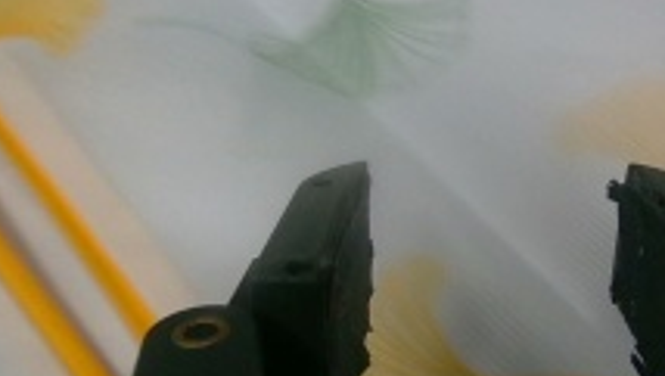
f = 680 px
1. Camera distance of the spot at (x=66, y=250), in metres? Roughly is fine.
0.16 m
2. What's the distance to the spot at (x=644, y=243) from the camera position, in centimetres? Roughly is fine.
9 cm
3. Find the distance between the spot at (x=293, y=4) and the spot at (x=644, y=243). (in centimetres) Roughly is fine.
12 cm
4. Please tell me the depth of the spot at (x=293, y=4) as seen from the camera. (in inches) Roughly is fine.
7 in
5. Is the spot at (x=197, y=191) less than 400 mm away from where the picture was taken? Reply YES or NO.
YES
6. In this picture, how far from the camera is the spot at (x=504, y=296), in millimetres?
139 mm
